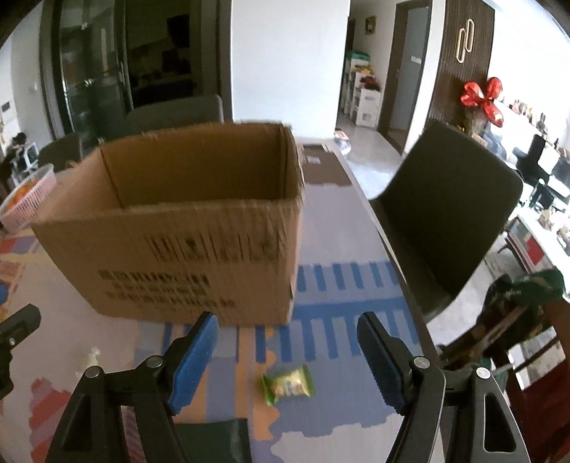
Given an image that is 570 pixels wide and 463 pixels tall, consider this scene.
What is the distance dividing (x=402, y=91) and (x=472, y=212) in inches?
122.13

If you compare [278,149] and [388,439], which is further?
[278,149]

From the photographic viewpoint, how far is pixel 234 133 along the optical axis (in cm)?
22.5

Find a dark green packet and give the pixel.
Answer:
(218,449)

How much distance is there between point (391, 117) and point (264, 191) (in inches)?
139.55

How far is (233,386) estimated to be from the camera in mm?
175

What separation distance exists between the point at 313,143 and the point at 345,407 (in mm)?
568

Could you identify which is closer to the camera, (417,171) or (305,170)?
(305,170)

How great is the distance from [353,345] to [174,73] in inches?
142.35

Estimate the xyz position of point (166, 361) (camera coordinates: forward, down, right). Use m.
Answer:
(0.067, 0.045, -0.043)

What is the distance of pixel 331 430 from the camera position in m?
0.145

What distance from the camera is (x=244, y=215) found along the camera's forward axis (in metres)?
0.118

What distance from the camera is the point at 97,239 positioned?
0.122 m

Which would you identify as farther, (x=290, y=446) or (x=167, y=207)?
(x=290, y=446)

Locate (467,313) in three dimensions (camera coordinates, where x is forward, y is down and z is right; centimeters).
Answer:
(99.8, 45.0, 105.9)

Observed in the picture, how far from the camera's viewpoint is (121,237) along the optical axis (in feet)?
0.402

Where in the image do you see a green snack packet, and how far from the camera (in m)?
(288, 384), 0.167 m

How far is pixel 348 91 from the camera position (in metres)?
3.285

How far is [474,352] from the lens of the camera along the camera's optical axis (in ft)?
0.706
